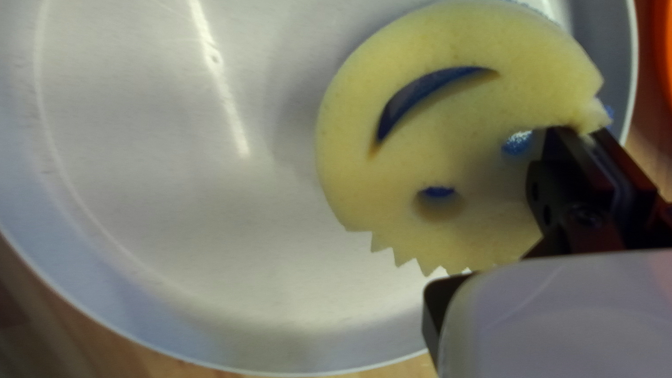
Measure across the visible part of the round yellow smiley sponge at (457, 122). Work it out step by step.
Physical span: about 9.8 cm
Endpoints: (380, 249), (527, 7)
Span in pixels = sqrt((527 - 380)^2 + (249 - 7)^2) = 283 px
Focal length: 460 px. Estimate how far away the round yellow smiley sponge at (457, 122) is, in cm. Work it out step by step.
Depth = focal length * physical span / span in pixels = 460 * 9.8 / 283 = 15.9 cm
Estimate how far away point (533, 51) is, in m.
0.136
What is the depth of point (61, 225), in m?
0.190
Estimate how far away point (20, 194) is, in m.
0.177
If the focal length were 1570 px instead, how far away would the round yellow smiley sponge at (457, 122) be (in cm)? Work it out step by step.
Depth = focal length * physical span / span in pixels = 1570 * 9.8 / 283 = 54.4 cm
